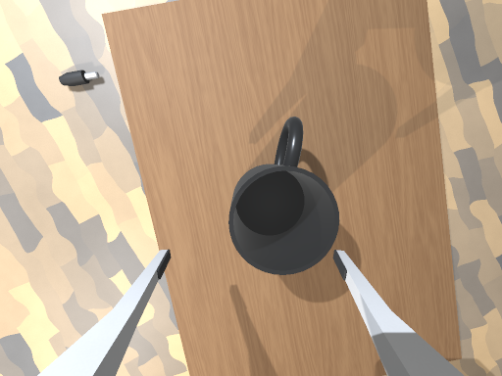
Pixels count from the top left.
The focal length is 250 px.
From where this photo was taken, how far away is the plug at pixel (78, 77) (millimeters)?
210 mm
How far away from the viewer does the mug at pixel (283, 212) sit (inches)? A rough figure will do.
9 in
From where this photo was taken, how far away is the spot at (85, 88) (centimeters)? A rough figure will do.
22 cm
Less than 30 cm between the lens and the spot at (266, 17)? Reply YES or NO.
YES
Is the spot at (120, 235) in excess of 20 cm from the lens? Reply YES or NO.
YES
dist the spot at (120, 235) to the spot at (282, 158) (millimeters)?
168 mm
